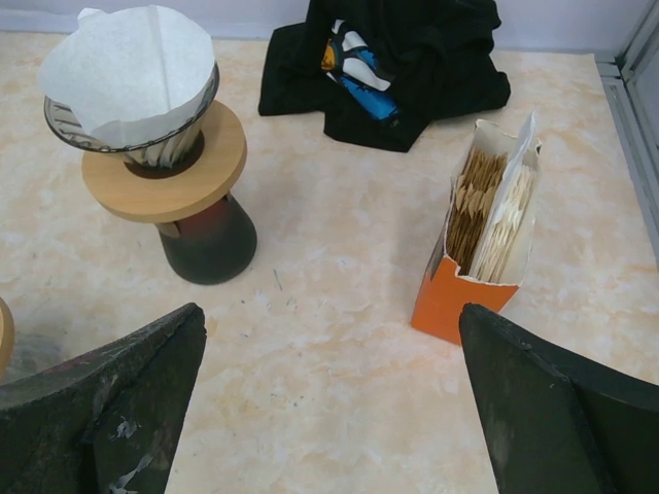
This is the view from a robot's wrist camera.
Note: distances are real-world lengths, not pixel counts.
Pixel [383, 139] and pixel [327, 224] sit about 0.129 metres from each other.
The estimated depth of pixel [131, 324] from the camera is 0.420 metres.
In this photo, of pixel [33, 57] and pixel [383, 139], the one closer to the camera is pixel [383, 139].
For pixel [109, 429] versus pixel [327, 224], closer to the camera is pixel [109, 429].
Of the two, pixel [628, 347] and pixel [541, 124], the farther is pixel [541, 124].
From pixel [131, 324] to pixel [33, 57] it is 0.461 metres.
